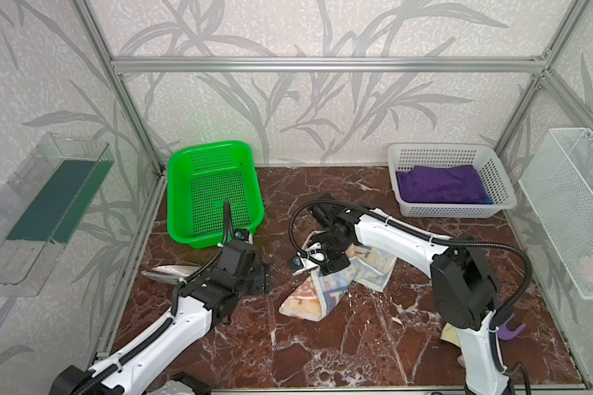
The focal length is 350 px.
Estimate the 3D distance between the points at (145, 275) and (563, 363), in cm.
108.1
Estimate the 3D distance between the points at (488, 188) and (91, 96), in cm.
119.1
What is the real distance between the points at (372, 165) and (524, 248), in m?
0.54
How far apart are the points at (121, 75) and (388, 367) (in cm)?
104.3
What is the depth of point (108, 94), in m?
0.99
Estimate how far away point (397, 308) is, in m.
0.92
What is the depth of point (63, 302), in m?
0.82
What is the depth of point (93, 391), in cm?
43.9
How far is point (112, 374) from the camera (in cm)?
43.5
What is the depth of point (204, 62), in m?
0.98
